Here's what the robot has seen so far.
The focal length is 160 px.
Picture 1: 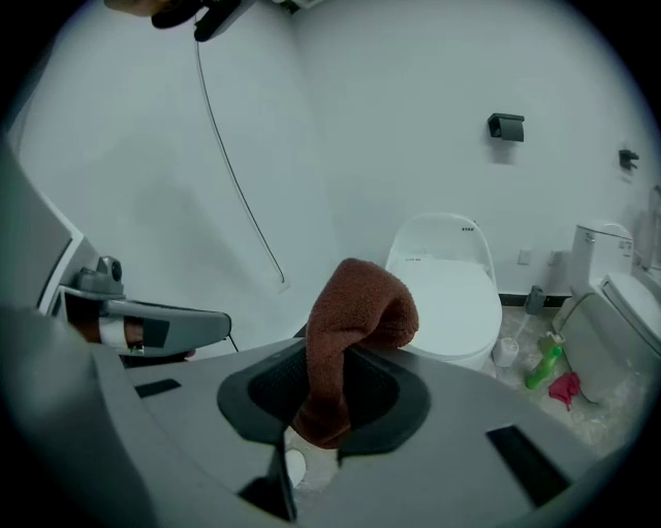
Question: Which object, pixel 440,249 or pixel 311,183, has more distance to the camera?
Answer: Pixel 311,183.

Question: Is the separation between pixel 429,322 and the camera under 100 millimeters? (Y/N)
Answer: N.

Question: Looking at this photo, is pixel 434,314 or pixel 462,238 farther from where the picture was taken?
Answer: Pixel 462,238.

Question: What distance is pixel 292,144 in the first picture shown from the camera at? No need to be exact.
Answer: Approximately 732 millimeters.

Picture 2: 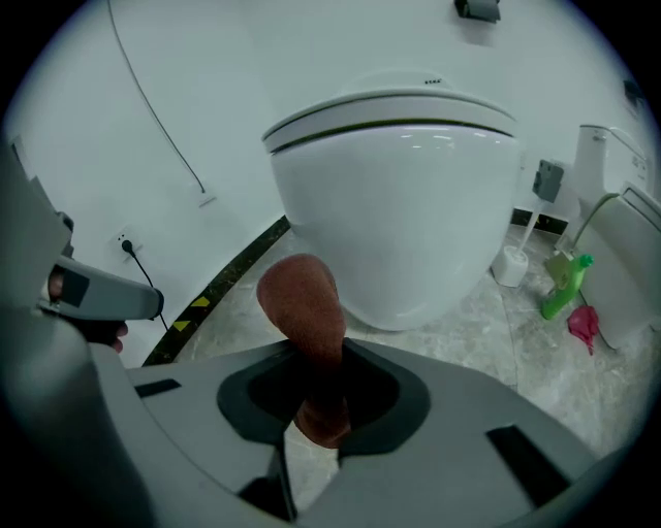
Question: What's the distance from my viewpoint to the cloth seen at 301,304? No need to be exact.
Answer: Approximately 90 millimeters.

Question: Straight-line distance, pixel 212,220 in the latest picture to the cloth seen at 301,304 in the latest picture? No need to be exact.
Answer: Approximately 680 millimeters.

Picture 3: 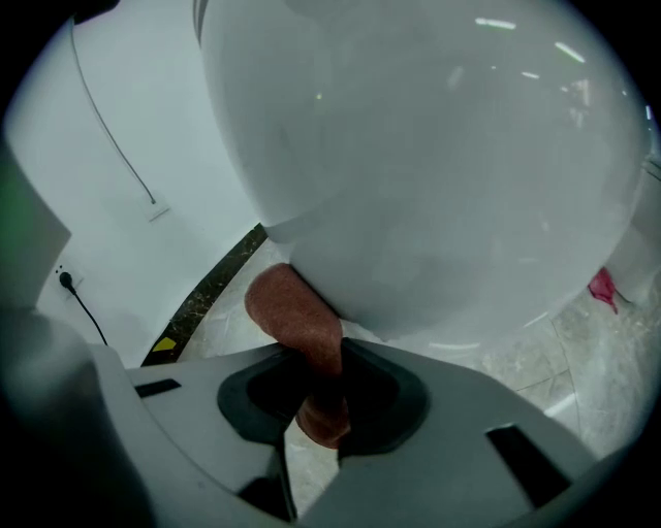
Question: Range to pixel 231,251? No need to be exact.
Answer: Approximately 586 millimeters.

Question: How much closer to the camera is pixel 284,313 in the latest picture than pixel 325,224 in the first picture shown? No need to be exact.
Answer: 954 millimeters.

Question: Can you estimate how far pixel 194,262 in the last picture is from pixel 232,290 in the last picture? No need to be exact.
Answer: Approximately 170 millimeters.

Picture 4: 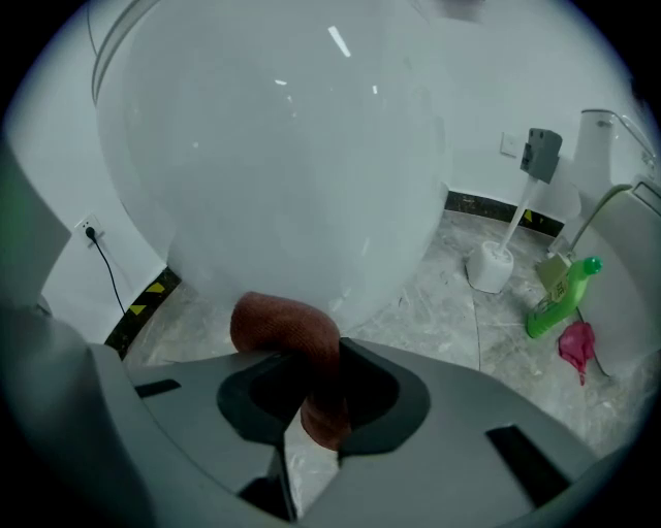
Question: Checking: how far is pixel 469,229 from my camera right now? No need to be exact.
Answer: Approximately 506 millimeters.

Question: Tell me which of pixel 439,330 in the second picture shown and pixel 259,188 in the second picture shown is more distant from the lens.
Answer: Pixel 259,188 in the second picture shown.

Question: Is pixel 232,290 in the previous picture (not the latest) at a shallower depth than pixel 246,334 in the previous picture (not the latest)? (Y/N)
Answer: N.

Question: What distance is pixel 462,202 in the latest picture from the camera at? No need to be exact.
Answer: Approximately 579 millimeters.

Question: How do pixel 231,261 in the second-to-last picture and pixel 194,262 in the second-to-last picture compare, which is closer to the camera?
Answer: Pixel 194,262 in the second-to-last picture.

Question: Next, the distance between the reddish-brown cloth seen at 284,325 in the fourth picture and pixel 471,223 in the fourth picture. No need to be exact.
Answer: Approximately 812 millimeters.

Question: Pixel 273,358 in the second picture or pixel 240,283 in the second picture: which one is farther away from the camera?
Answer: Pixel 240,283 in the second picture.

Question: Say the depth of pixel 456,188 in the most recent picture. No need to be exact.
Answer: Approximately 555 millimeters.

